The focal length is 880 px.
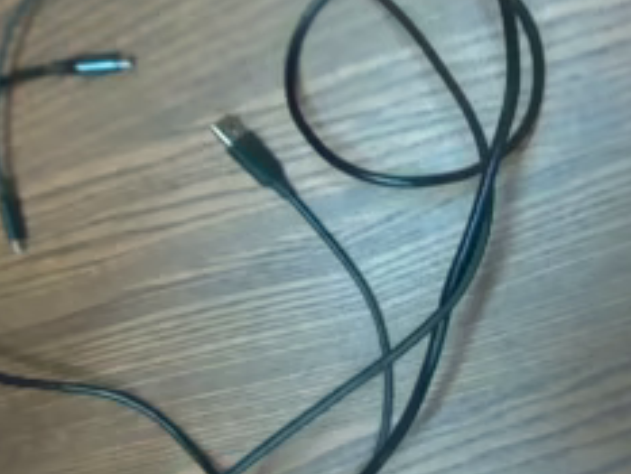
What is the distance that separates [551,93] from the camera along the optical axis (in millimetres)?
402

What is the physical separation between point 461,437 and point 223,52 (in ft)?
0.708

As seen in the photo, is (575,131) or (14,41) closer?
(575,131)

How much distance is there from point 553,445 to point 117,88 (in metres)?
0.271

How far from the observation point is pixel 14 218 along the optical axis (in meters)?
0.452

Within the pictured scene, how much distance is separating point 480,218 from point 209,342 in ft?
0.472

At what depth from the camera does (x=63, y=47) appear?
450mm

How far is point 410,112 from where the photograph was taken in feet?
1.360

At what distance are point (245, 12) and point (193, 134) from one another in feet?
0.212

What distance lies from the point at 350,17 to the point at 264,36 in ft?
0.141

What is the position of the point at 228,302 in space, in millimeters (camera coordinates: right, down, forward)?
(-44, 32, 433)

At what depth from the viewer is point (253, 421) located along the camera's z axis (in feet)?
1.414

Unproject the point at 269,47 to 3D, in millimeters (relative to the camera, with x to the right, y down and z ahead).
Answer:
(-23, -92, 428)

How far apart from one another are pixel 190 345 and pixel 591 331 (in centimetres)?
18.8

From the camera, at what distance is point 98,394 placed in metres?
0.446

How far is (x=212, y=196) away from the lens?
43.4 centimetres

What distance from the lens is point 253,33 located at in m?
0.429

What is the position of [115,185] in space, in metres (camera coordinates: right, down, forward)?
(-0.103, -0.026, 0.445)

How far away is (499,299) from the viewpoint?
407 millimetres

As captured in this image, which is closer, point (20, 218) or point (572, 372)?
point (572, 372)
